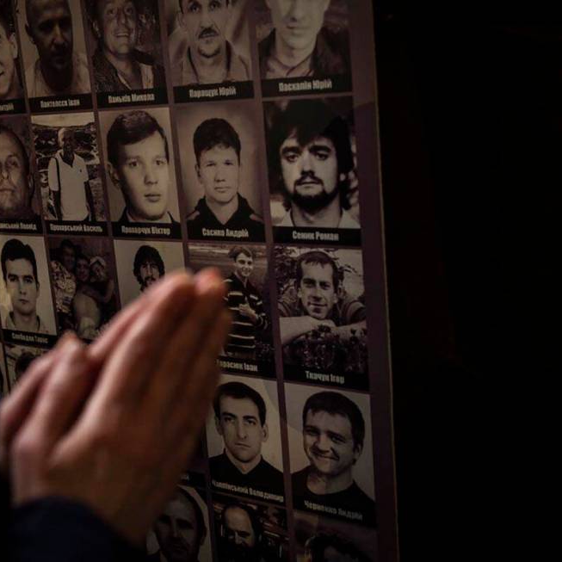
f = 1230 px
distance from camera to the point at (524, 265) in cm? Number only.
118.1
Tell me the distance from the camera to the man's portrait photograph @ (323, 314). I need it in cm. Number only.
114.8
Distance, the black and white portrait photo @ (313, 169) to the portrait of smiling man @ (331, 454) in cm? Number only.
28.2
What's the camera's distance to the portrait of smiling man @ (331, 454) in cm? Number only.
118.8
Report the depth value at the black and white portrait photo @ (313, 169). I need it in cm. Number only.
110.9
